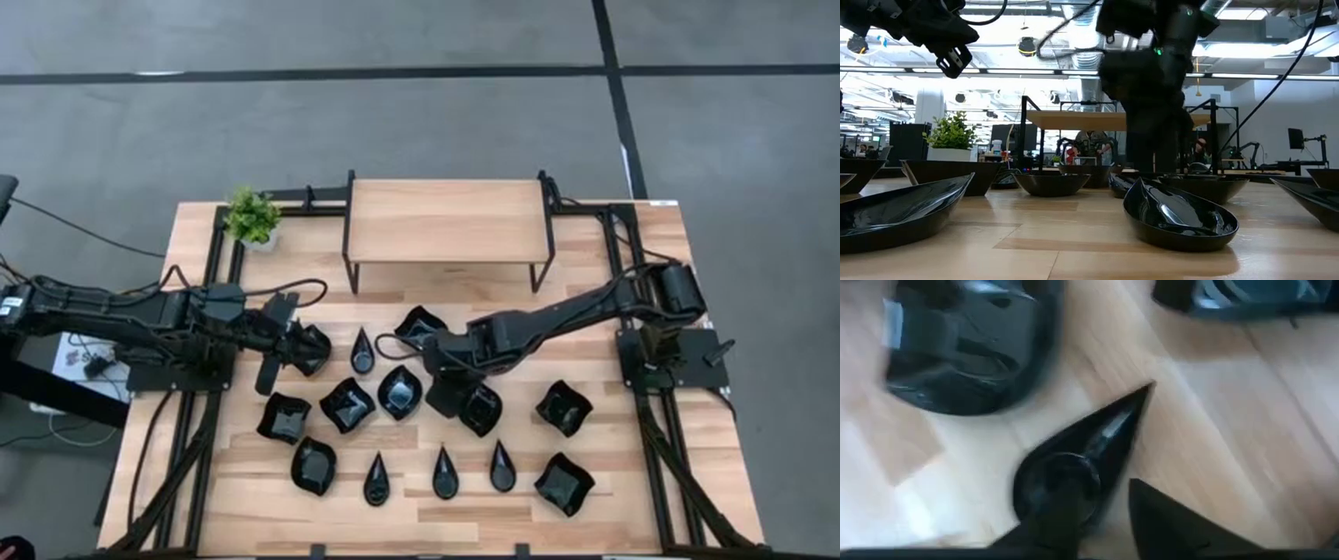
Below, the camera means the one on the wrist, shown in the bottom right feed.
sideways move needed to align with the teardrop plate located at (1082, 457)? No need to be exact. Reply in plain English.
8 millimetres left to line up with the teardrop plate located at (1082, 457).
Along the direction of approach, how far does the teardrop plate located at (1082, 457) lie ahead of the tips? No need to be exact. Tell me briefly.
34 millimetres in the pointing direction.
